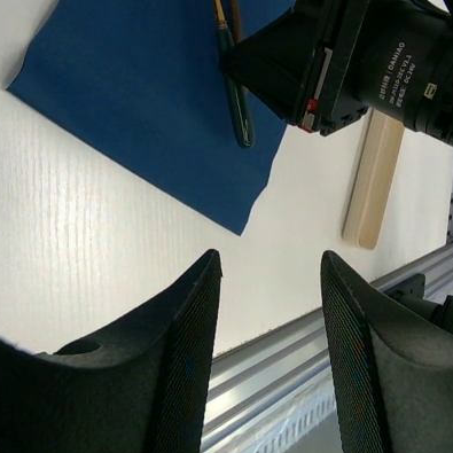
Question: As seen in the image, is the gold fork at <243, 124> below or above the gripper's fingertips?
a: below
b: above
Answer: b

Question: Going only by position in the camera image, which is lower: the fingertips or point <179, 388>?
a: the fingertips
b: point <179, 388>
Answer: b

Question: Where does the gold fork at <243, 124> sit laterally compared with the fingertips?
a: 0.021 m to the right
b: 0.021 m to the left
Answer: b

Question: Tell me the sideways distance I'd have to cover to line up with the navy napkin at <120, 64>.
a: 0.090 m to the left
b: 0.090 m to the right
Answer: a

